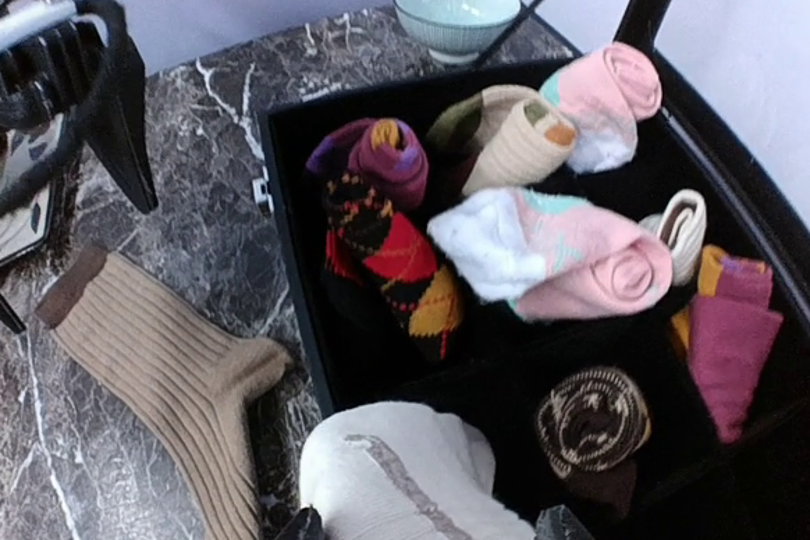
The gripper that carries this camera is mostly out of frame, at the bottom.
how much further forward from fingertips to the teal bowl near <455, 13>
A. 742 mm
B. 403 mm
B. 403 mm
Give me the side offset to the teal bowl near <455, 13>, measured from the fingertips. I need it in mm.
Right by 20 mm
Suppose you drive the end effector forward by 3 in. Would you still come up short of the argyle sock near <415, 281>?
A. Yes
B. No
A. Yes
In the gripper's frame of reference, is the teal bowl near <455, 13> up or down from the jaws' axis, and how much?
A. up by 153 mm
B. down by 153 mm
A. up by 153 mm
